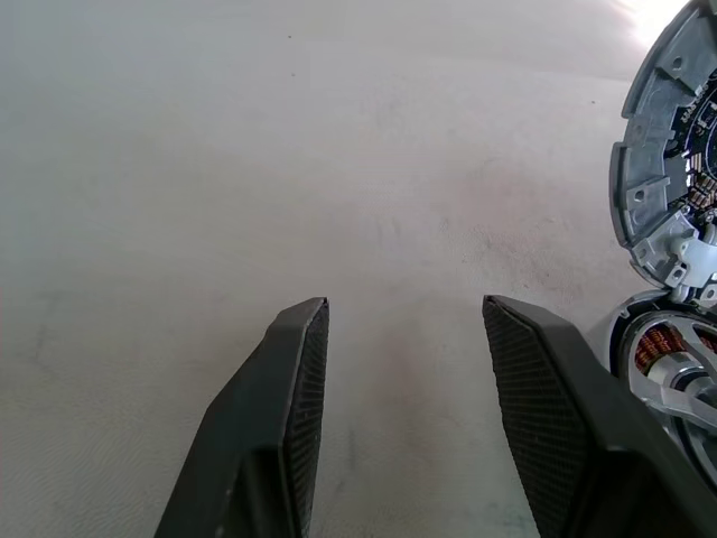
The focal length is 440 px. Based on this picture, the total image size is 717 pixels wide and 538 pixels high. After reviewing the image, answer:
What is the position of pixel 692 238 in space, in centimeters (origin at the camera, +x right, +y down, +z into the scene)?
(8.8, -0.9, 11.5)

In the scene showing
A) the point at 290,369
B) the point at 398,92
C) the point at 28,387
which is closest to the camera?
the point at 290,369

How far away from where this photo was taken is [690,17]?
9.9 cm

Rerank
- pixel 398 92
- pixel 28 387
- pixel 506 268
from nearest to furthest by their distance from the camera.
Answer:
pixel 28 387 < pixel 506 268 < pixel 398 92

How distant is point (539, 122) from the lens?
20.7 centimetres

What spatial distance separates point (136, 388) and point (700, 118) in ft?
0.495

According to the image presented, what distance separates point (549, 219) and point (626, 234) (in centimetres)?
4.6

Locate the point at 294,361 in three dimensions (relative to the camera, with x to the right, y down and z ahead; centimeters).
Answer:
(-1.0, 1.4, 7.0)

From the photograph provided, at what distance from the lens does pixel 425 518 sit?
0.278ft

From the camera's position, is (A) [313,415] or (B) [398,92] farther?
(B) [398,92]

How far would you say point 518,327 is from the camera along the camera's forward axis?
80 millimetres

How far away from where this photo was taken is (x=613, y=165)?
11.8 cm

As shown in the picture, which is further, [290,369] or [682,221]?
[682,221]

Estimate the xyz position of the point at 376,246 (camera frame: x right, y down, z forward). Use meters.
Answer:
(0.006, -0.008, 0.141)

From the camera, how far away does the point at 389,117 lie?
0.187m

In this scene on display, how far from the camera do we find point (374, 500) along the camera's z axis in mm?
86

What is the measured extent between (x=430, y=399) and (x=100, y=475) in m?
0.070

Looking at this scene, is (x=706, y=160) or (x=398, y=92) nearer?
(x=706, y=160)

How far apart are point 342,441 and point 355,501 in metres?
0.012

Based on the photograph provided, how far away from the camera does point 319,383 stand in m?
0.081

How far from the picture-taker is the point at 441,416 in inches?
3.91

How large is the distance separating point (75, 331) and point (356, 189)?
0.312ft
